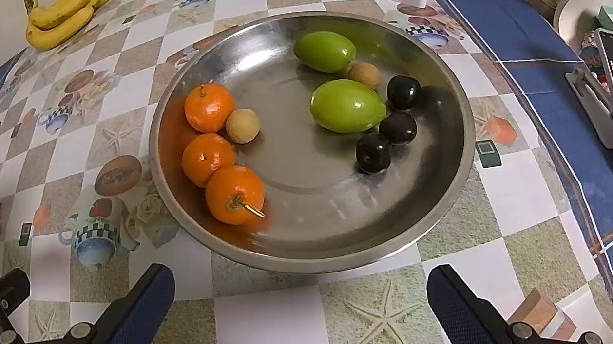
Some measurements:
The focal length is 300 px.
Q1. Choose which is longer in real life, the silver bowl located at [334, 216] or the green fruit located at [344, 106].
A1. The silver bowl.

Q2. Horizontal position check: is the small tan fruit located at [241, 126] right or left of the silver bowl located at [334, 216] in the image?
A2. Left.

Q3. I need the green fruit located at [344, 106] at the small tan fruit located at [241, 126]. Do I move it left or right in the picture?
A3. Left.

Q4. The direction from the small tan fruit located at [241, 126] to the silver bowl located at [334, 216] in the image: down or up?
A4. Down.

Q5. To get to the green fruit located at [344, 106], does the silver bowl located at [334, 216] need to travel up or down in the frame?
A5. Up.

